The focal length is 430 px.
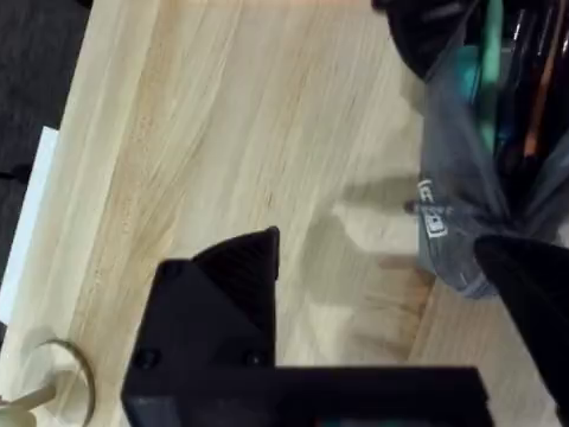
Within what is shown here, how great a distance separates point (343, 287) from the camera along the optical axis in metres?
0.348

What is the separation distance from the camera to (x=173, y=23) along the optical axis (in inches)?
16.59

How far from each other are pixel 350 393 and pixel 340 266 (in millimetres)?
249

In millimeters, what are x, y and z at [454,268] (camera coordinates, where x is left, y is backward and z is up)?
(-107, -274, -35)

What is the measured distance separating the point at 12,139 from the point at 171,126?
1.687 m

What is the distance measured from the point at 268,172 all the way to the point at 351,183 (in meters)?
0.074

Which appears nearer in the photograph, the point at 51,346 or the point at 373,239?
the point at 373,239

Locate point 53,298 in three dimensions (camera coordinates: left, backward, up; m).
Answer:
(0.249, -0.464, -0.092)

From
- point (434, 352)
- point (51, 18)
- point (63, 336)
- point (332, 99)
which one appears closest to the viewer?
point (434, 352)

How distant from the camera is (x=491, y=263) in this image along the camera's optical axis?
7.43 inches

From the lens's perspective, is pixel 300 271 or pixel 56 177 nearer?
pixel 300 271

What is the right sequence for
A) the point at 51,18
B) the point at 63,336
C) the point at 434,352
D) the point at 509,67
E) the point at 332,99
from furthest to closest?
the point at 51,18 → the point at 63,336 → the point at 332,99 → the point at 434,352 → the point at 509,67

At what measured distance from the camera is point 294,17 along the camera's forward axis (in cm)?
37.5

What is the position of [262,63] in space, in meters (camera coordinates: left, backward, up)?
(0.019, -0.384, 0.133)

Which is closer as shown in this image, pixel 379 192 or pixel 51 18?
pixel 379 192

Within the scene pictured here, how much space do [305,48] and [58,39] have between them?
1679 millimetres

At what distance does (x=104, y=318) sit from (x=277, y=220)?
0.214m

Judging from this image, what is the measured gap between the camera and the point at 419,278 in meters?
0.328

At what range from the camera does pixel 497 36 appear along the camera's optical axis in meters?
0.282

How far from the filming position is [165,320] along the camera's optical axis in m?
0.136

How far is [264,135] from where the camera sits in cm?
37.9

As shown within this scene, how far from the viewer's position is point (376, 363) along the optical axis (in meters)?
0.336

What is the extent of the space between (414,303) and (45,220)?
0.395 metres
